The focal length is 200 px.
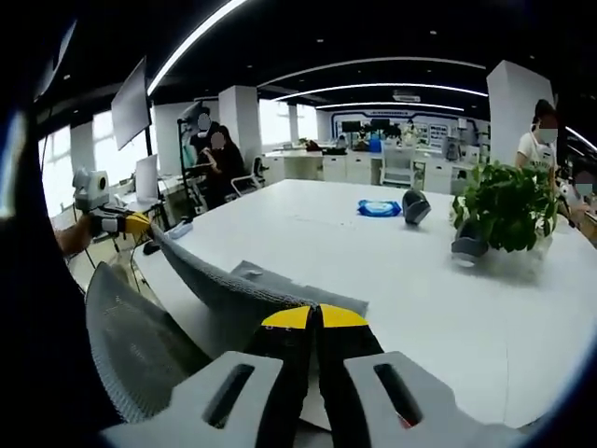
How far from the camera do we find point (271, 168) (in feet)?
11.922

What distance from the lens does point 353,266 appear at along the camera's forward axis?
1.576ft

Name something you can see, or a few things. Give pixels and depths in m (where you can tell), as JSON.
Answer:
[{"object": "blue packet", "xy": [379, 208], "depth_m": 0.759}, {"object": "towel", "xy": [219, 280]}, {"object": "potted plant", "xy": [508, 210]}, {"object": "grey roll", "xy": [415, 205], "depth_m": 0.602}, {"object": "table", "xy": [336, 243], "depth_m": 0.589}]

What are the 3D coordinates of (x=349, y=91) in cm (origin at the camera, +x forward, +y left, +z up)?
(521.9, -127.7, 399.1)

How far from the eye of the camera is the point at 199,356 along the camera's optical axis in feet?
0.805

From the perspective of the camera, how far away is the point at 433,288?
0.363 metres

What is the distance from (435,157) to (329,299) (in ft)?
9.818

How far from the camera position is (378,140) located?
10.680 ft

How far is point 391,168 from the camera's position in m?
2.599

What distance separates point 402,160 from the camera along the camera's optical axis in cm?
248.9

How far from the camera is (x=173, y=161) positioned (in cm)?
374.8

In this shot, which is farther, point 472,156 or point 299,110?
point 299,110

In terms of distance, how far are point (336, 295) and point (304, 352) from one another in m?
0.352

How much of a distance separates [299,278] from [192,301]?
0.880ft

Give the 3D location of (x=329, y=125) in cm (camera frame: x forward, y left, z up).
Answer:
(598.3, -68.7, 302.3)

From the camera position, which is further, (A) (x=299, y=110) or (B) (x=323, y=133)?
(B) (x=323, y=133)

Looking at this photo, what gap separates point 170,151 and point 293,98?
3.954m

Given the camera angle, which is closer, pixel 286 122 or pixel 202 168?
pixel 202 168
